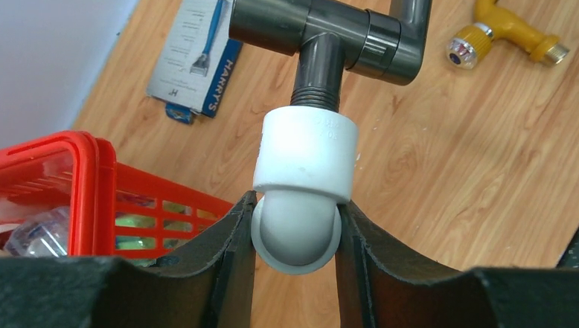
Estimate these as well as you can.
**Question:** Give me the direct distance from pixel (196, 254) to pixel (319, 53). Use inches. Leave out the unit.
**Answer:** 3.4

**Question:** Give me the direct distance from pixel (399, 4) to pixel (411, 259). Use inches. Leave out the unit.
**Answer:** 4.6

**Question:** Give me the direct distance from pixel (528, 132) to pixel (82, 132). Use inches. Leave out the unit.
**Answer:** 15.0

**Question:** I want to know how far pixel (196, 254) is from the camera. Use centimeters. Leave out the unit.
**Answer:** 7.9

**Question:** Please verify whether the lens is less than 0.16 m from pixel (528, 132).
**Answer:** No

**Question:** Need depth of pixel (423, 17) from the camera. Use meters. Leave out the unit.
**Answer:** 0.137

